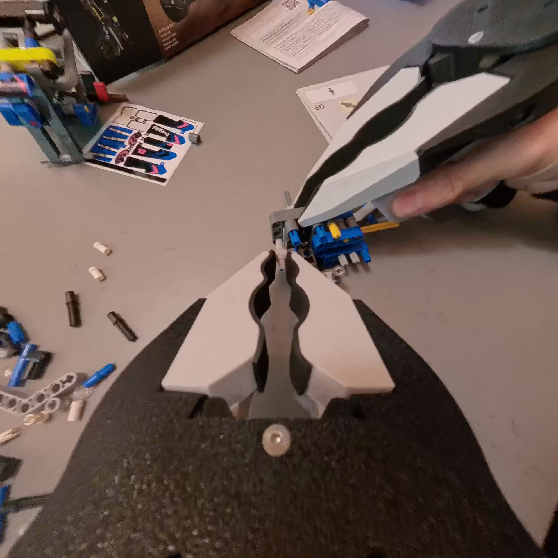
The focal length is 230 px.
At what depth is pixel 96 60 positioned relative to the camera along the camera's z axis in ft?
0.70

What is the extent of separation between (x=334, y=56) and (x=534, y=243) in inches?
10.75

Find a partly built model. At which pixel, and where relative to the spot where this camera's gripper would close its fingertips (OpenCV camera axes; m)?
[39,111], offset (-0.173, -0.106, 0.017)

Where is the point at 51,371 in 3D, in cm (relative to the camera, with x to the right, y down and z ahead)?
(-13.8, 5.6, 14.1)

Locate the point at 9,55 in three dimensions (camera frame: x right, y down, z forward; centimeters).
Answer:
(-17.3, -14.3, 15.0)

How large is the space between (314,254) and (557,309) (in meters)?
0.18

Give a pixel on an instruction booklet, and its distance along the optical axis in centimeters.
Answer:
(302, 33), 26.9 centimeters

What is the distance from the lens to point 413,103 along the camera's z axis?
4.97 inches

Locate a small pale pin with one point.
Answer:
(280, 260)

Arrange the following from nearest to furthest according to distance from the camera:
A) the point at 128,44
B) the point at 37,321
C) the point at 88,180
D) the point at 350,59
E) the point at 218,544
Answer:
the point at 218,544, the point at 37,321, the point at 88,180, the point at 128,44, the point at 350,59

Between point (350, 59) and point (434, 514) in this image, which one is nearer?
point (434, 514)

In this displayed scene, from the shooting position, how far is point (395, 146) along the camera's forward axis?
0.365ft

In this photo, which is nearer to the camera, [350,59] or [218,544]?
[218,544]

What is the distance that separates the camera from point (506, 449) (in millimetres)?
134

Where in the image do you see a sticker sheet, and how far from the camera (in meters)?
[141, 148], 0.208 meters

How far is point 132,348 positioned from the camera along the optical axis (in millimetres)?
148

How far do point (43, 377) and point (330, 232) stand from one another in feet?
0.63

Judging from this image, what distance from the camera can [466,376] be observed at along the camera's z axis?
0.486ft

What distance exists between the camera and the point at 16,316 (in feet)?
0.50

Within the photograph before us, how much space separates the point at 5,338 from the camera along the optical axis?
142mm

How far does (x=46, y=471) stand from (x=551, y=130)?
29.9 centimetres

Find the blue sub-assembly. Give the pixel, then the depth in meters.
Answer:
[332,244], 0.148 meters
